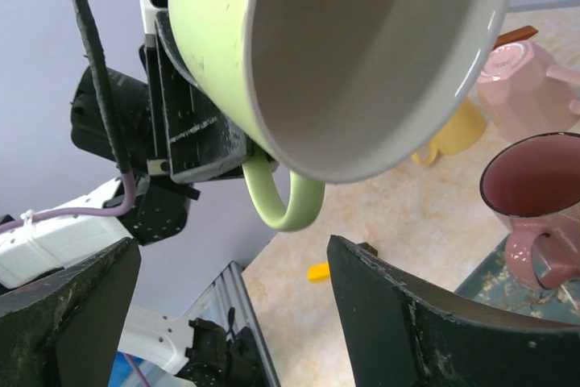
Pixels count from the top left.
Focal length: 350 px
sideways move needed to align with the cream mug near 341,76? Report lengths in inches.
1.5 inches right
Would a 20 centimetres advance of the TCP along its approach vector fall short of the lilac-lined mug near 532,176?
No
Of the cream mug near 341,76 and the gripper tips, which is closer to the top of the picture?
The cream mug near 341,76
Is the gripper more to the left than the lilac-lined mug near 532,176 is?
Yes
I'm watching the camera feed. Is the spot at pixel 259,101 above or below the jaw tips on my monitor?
Above
